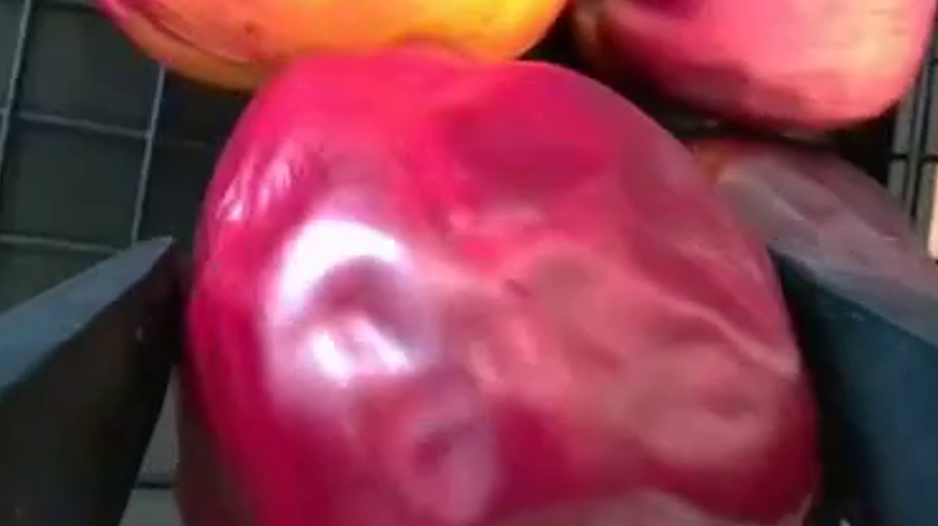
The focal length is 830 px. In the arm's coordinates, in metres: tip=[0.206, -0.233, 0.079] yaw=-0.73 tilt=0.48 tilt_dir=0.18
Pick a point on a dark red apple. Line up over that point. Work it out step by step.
Dark red apple: pixel (491, 324)
Going straight down, the gripper lands at: (494, 289)
Gap right in the picture ≈ -0.013 m
Gap up in the picture ≈ 0.002 m
Picture right, in the arm's axes = (cos(yaw), sin(yaw)) = (cos(-0.73), sin(-0.73)) = (0.745, -0.667)
Picture up, in the arm's axes = (-sin(yaw), cos(yaw)) = (0.667, 0.745)
Move = gap right × picture right + gap up × picture up = -0.013 × (0.745, -0.667) + 0.002 × (0.667, 0.745) = (-0.008, 0.010) m
Target = tip + move = (0.206, -0.233) + (-0.008, 0.010) = (0.198, -0.223) m
Length of the move = √((-0.008)² + 0.010²) = 0.013 m
Already lined up (within 0.02 m)? 0.013 < 0.02, so yes
